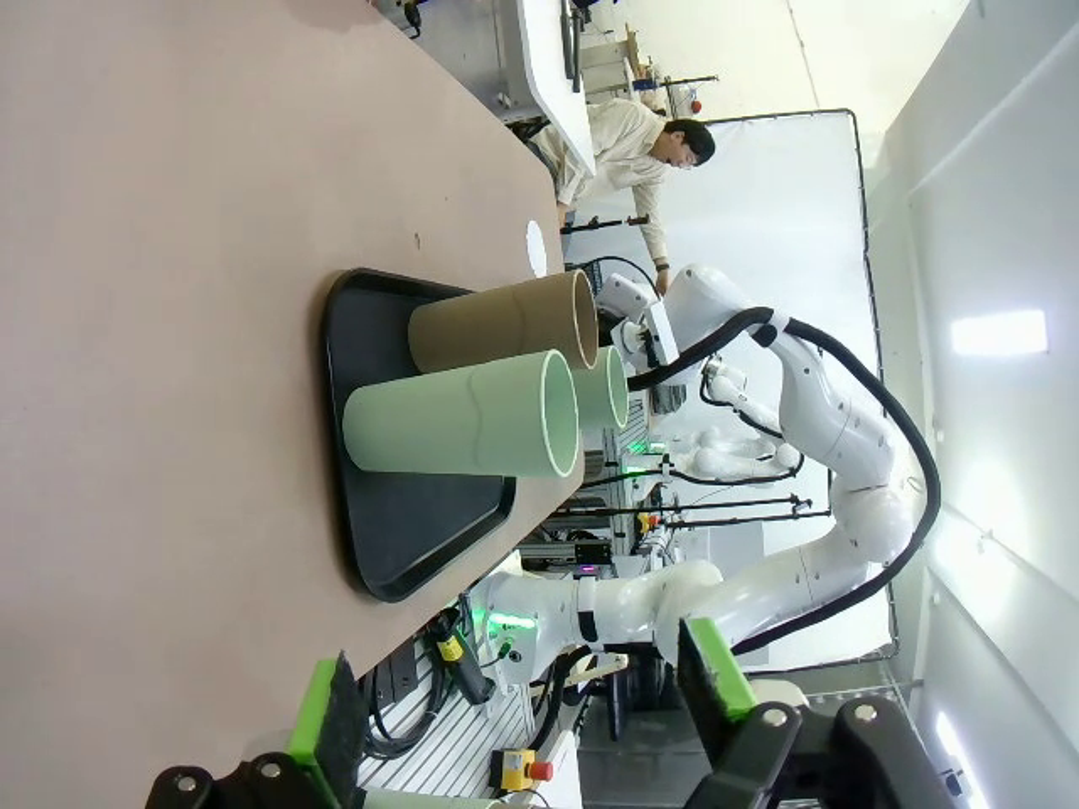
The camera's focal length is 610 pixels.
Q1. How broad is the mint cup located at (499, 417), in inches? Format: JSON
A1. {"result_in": 3}

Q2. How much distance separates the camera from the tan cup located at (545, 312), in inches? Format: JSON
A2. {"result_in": 19}

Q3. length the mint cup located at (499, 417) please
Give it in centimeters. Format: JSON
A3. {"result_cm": 17}

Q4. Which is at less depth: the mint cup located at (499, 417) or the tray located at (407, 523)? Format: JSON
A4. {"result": "mint cup"}

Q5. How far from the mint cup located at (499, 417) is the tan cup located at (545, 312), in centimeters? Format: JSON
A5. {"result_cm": 13}

